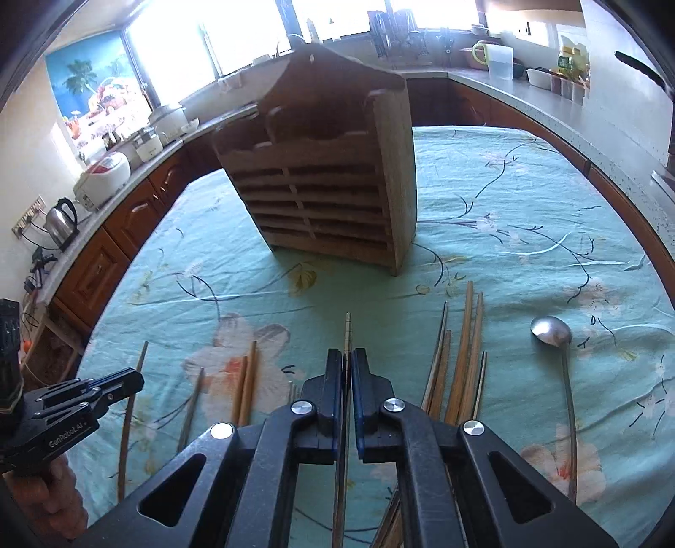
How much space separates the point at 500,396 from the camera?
0.407 ft

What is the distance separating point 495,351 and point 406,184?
0.127m

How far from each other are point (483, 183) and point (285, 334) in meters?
0.266

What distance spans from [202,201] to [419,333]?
16.62 inches

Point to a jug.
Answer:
(498, 59)

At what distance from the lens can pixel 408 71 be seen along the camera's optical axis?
0.821 m

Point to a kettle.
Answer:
[63, 217]

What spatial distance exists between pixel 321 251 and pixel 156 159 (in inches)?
52.64

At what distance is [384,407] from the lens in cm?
7.3

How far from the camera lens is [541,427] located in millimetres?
102

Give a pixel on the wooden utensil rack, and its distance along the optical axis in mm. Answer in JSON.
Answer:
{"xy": [329, 190], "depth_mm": 163}

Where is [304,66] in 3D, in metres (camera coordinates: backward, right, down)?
(-0.143, -0.030, -0.171)

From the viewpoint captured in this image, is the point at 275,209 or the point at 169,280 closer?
the point at 275,209

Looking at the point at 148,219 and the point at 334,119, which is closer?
the point at 334,119

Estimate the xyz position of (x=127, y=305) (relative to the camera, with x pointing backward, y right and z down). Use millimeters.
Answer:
(-274, -305, 24)

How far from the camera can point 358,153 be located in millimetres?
131

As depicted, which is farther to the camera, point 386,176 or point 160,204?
point 160,204

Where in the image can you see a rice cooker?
(106,177)

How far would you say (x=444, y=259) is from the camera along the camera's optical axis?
0.651 ft

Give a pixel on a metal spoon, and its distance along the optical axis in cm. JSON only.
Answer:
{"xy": [552, 331], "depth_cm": 13.1}

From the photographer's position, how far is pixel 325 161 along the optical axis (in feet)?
0.472

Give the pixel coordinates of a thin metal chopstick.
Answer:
(347, 333)

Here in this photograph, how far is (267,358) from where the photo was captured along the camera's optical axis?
7.08 inches
